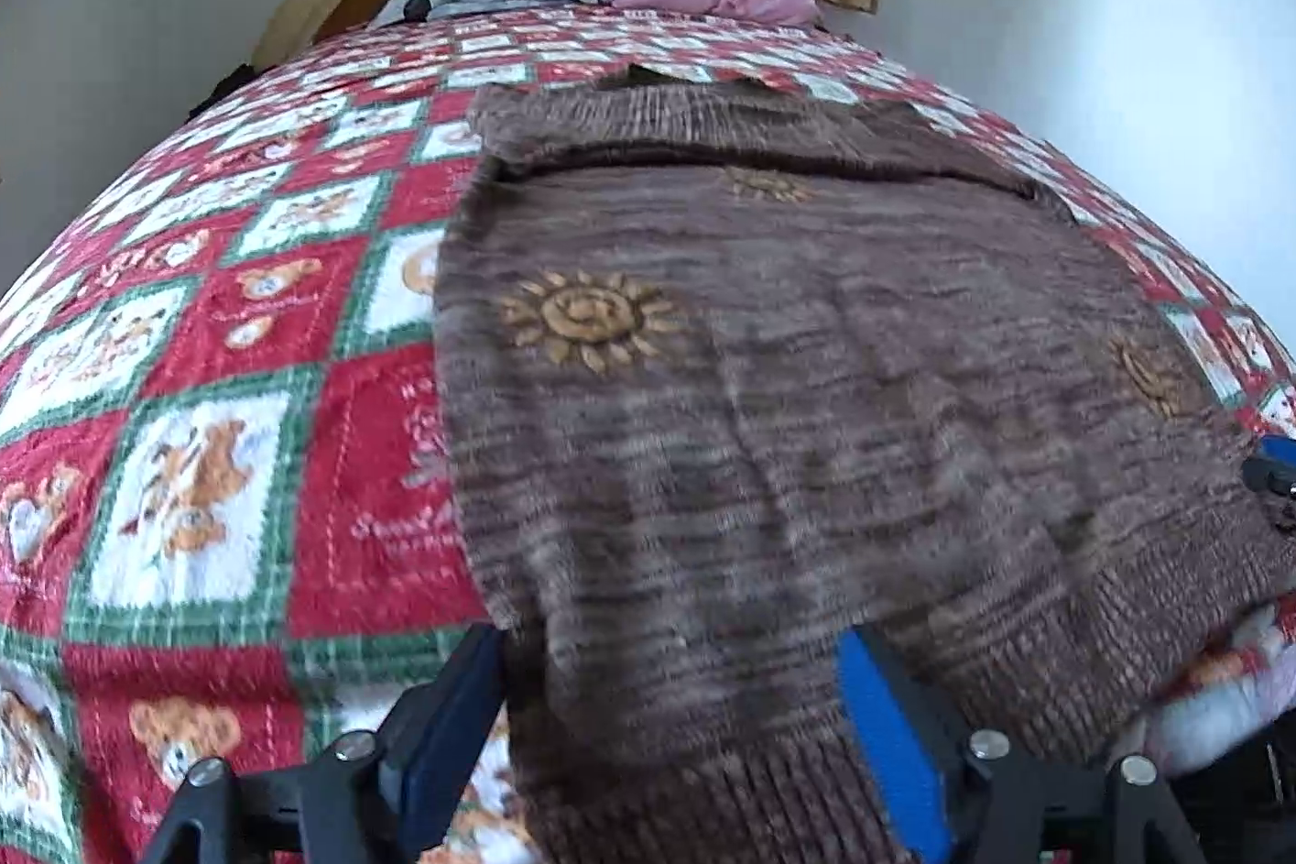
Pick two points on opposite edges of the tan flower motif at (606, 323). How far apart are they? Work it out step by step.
Real span ≈ 5.7 cm
Endpoints: (503, 318), (681, 327)
Apparent span = √((681 - 503)² + (327 - 318)²) = 178 px
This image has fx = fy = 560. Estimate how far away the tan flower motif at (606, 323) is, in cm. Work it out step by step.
Depth = focal length · real span / apparent span = 560 · 5.7 / 178 = 17.9 cm
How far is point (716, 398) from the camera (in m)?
0.16
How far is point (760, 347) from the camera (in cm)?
17.2
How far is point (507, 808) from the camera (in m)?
0.10
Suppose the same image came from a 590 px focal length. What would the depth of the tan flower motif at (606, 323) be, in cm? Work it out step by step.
Depth = focal length · real span / apparent span = 590 · 5.7 / 178 = 18.9 cm
